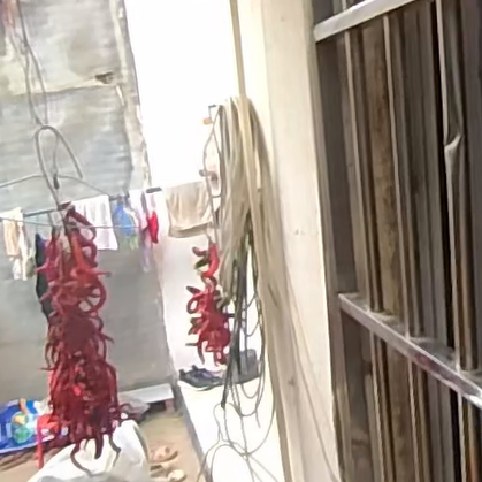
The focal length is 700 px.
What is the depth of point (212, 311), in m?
1.524
